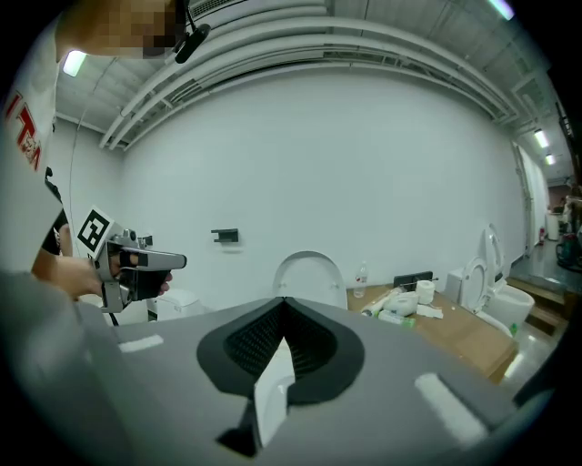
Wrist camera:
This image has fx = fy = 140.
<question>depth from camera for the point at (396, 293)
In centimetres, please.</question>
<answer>60.2 cm</answer>
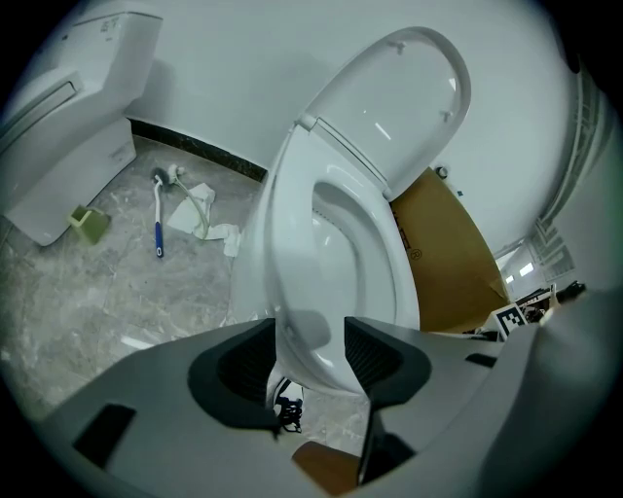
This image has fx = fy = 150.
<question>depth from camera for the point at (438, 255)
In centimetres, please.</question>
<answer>32.6 cm</answer>
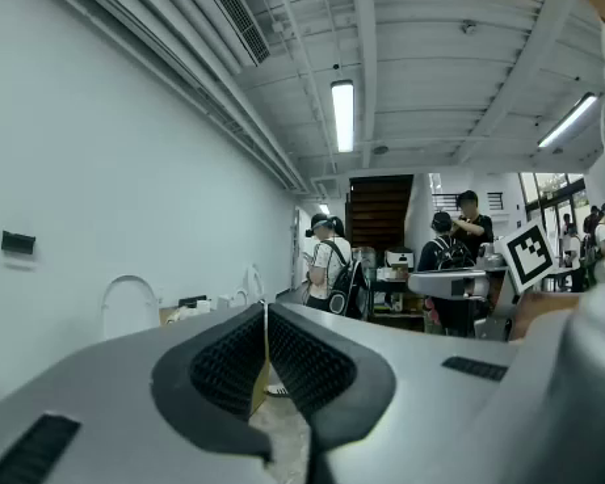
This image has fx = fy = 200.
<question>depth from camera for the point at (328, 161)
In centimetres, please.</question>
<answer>333.9 cm</answer>
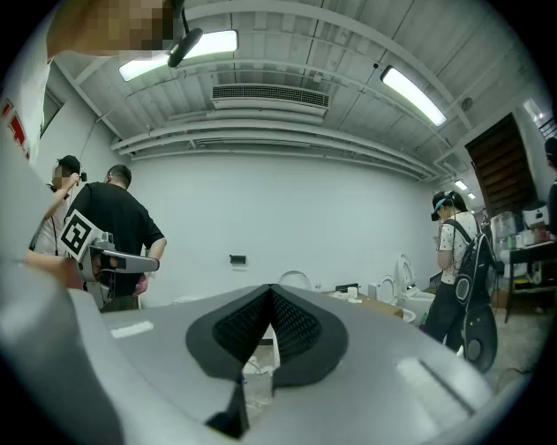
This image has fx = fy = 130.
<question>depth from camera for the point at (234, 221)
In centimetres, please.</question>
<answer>151.3 cm</answer>
